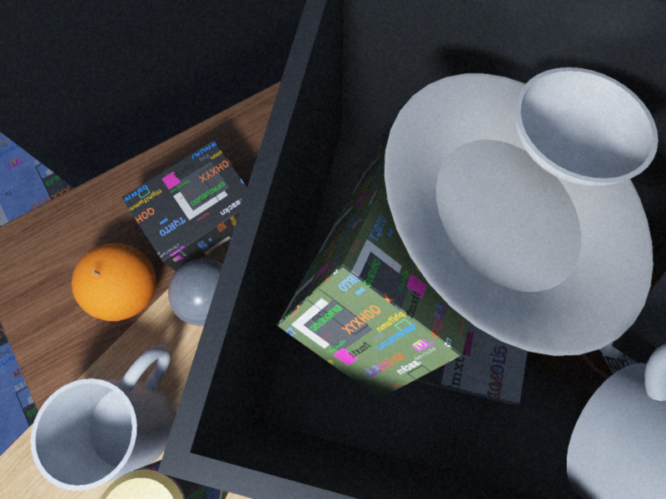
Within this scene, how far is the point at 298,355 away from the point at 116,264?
166 millimetres

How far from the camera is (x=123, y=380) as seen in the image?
14.58 inches

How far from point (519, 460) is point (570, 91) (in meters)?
0.288

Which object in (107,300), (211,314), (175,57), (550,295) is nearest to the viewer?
(211,314)

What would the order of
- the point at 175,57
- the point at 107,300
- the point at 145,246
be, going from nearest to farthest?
the point at 107,300
the point at 145,246
the point at 175,57

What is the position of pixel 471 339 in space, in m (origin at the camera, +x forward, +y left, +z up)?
(0.399, -0.108, -0.070)

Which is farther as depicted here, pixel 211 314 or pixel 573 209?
pixel 573 209

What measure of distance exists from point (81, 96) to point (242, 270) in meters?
0.682

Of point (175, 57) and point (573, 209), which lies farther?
point (175, 57)

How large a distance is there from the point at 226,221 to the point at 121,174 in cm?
13.6

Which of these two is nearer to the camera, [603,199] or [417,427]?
[603,199]

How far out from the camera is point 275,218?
0.921ft

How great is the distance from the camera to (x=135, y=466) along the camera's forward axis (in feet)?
1.229

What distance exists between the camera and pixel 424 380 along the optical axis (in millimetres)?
397

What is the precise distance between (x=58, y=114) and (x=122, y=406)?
0.548 meters

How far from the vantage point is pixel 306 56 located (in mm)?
270

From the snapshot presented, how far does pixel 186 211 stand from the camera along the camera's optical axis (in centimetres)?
43.3

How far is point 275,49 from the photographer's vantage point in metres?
0.928

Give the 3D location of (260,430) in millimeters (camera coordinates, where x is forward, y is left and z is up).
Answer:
(365, 52, -129)

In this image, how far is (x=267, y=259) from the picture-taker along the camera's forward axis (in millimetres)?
287

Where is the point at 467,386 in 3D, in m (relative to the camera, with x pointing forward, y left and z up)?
(0.390, -0.102, -0.104)

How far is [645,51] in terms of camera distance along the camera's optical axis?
0.311 m

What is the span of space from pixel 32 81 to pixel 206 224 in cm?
46.7
